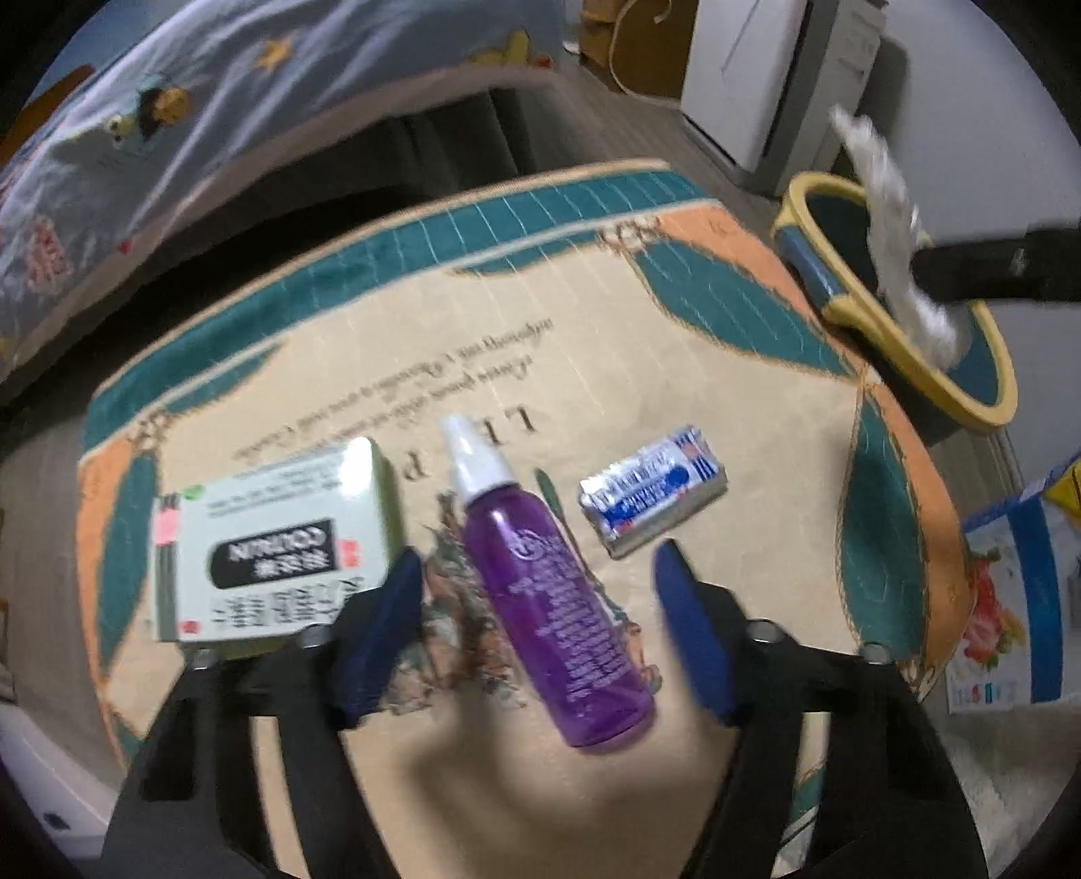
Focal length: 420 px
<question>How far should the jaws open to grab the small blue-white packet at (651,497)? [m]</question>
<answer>0.032 meters</answer>
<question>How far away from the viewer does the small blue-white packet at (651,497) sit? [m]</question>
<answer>0.150 meters</answer>
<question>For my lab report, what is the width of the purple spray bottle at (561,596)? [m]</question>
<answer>0.029 meters</answer>
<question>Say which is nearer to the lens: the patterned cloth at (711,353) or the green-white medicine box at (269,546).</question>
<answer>the green-white medicine box</answer>
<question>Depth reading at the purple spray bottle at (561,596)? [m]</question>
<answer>0.117 meters</answer>
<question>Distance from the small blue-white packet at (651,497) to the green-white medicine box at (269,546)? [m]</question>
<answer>0.145 meters</answer>
